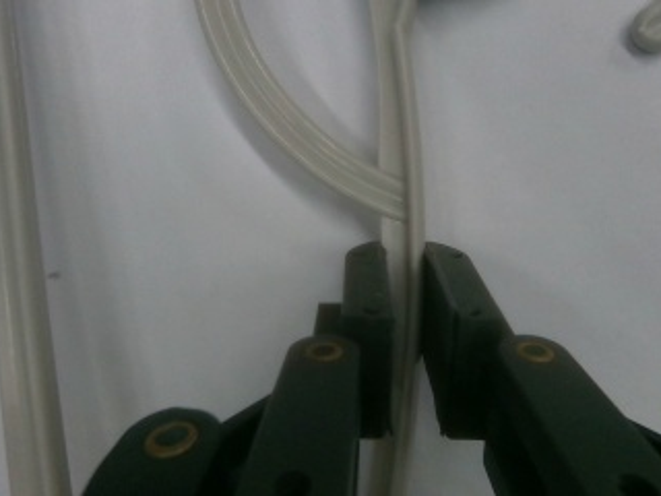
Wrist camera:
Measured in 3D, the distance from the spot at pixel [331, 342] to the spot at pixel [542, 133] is 0.08 m.
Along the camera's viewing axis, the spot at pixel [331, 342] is 0.07 m out.
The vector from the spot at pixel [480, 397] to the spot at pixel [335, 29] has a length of 0.10 m.
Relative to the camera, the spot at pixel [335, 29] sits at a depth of 0.12 m.
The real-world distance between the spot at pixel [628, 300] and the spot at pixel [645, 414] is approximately 0.03 m.
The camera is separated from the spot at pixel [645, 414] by 0.11 m.
